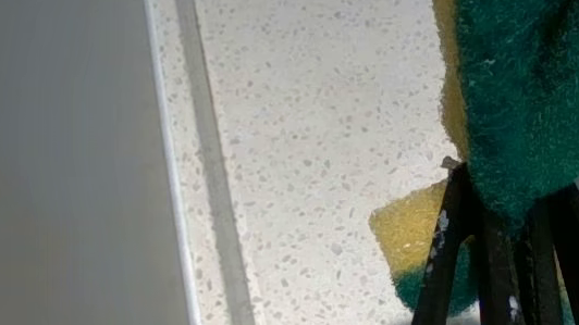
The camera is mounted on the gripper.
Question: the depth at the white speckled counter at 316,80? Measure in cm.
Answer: 41 centimetres.

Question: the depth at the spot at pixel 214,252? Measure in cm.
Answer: 31 centimetres.

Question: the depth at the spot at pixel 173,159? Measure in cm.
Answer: 34 centimetres.

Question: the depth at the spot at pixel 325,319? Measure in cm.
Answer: 33 centimetres.

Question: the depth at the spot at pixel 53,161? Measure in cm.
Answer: 22 centimetres.

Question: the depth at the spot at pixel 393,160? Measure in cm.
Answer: 37 centimetres.

